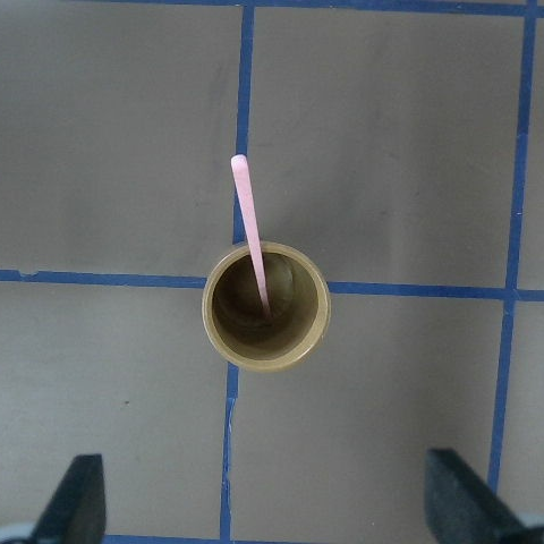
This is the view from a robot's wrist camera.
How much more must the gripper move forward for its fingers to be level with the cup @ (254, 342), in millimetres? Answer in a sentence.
Depth-wise, along the approach, the cup @ (254, 342) lies in front of the fingers by 230 mm.
